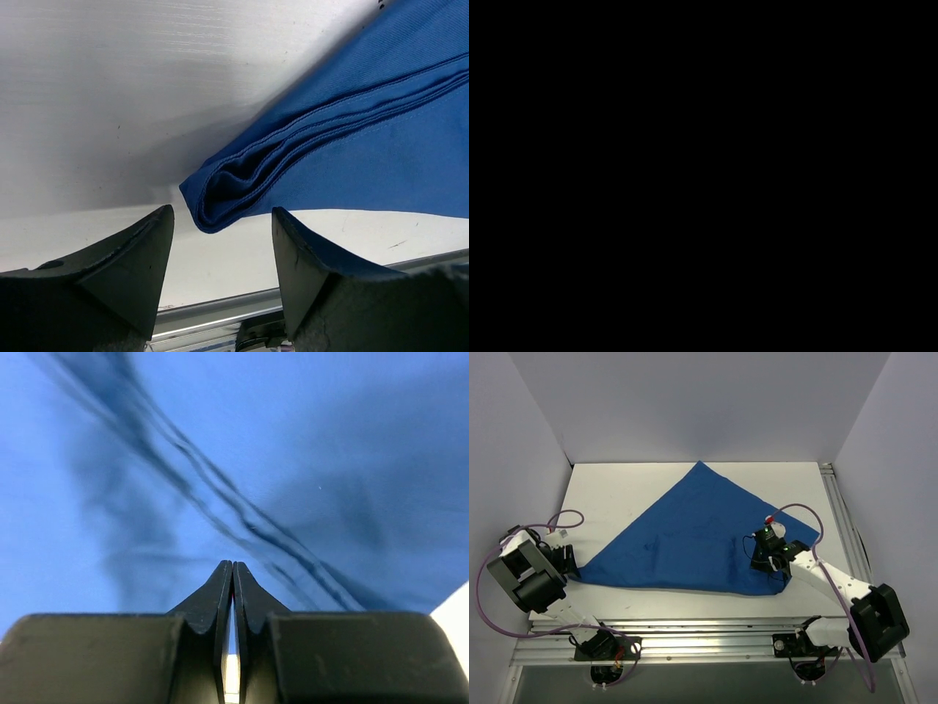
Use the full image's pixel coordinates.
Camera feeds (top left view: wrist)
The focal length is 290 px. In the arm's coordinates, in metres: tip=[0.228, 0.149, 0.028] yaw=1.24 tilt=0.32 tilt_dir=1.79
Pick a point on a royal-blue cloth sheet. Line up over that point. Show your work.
Royal-blue cloth sheet: pixel (352, 146)
Spot straight below the gripper: (222, 209)
Gap right in the picture ≈ 0.077 m
Gap up in the picture ≈ 0.018 m
Picture right, in the arm's axes = (cos(yaw), sin(yaw)) = (cos(1.24), sin(1.24)) = (0.325, 0.946)
Picture up, in the arm's axes = (-sin(yaw), cos(yaw)) = (-0.946, 0.325)
Move = gap right × picture right + gap up × picture up = 0.077 × (0.325, 0.946) + 0.018 × (-0.946, 0.325) = (0.008, 0.079) m
New position = tip + move = (0.228, 0.149) + (0.008, 0.079) = (0.236, 0.228) m
Distance to move = √(0.008² + 0.079²) = 0.079 m
Lined up to begin with (within 0.02 m)? 0.079 ≥ 0.02, so no
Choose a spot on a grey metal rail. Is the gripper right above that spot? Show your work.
Grey metal rail: pixel (209, 314)
Spot straight below the gripper: (222, 209)
Gap right in the picture ≈ -0.012 m
Gap up in the picture ≈ -0.158 m
Picture right, in the arm's axes = (cos(yaw), sin(yaw)) = (cos(1.24), sin(1.24)) = (0.325, 0.946)
Picture up, in the arm's axes = (-sin(yaw), cos(yaw)) = (-0.946, 0.325)
Move = gap right × picture right + gap up × picture up = -0.012 × (0.325, 0.946) + (-0.158) × (-0.946, 0.325) = (0.146, -0.063) m
New position = tip + move = (0.228, 0.149) + (0.146, -0.063) = (0.374, 0.086) m
Distance to move = √(0.146² + (-0.063)²) = 0.159 m
Lined up (within 0.02 m)? 0.159 ≥ 0.02, so no
